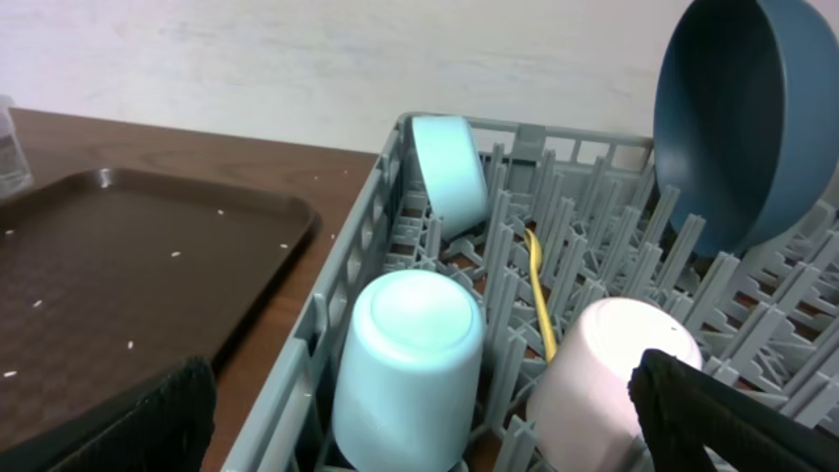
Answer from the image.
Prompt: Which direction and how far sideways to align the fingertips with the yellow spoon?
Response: 0.095 m to the right

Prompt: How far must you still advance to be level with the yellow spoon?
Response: 0.185 m

